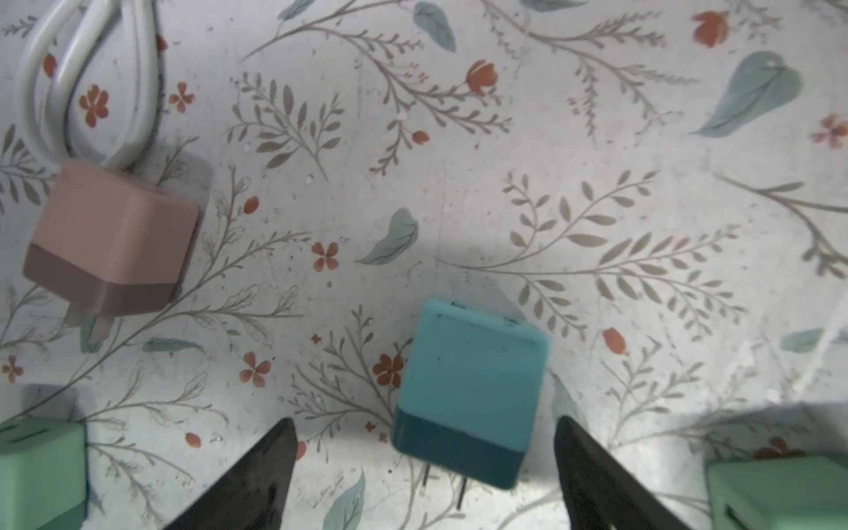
(1) The pink adapter at (x=109, y=239) stays put; if you carried the teal plug at (x=468, y=394) there, would you move it right or left across the image?
Solution: left
(2) On the screen, to get to the teal plug at (x=468, y=394), which vertical direction does the pink adapter at (x=109, y=239) need to take?
Solution: down
